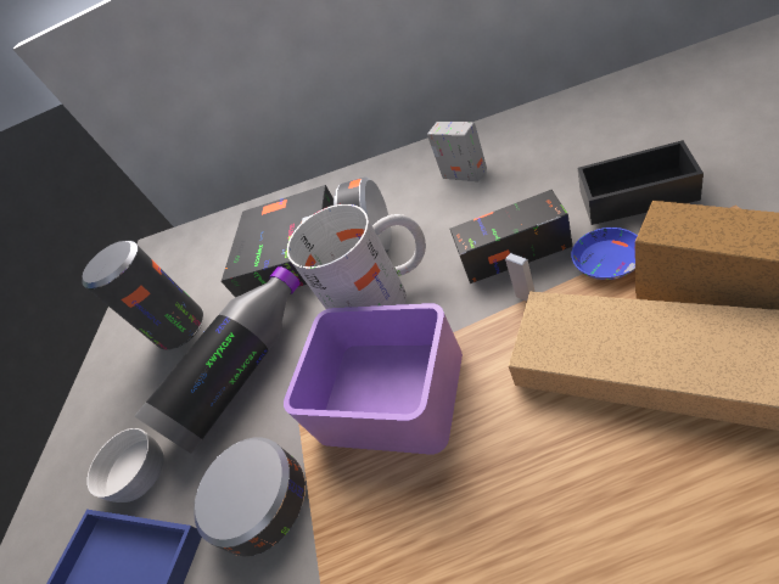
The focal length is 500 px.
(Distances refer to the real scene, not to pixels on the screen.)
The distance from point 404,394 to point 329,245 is 16.9 cm.
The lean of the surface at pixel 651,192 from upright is 1 degree.
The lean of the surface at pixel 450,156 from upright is 0 degrees.
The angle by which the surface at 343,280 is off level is 90 degrees.
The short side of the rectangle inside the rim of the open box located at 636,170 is 4.4 cm.
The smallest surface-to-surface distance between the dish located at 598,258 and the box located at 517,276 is 4.1 cm.
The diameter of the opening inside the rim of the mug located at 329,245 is 7.6 cm.
